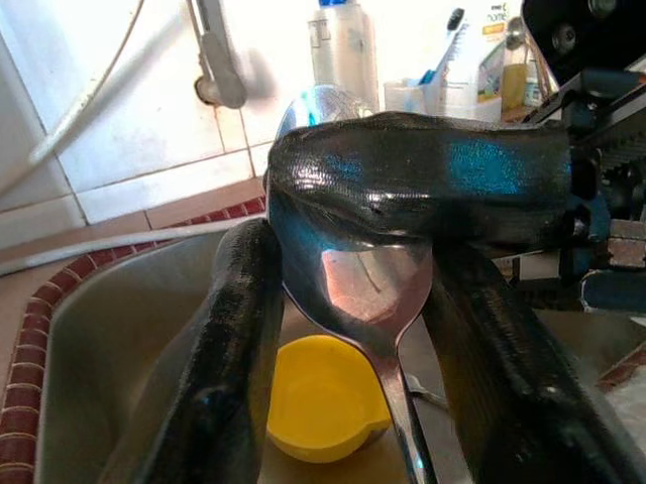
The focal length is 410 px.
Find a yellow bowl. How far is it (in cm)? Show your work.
Position in the image: (328, 403)
Endpoints: (301, 339), (340, 458)
Span in the image = √((340 − 301)² + (458 − 339)²) = 125 px
Real span ≈ 10.7 cm
Depth = focal length × real span ÷ span in the image = 410 × 10.7 ÷ 125 = 35.1 cm
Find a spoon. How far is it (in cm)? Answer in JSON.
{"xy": [361, 286], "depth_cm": 9.7}
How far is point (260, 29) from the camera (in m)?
0.448
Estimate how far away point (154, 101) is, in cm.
41.9
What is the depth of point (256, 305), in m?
0.072
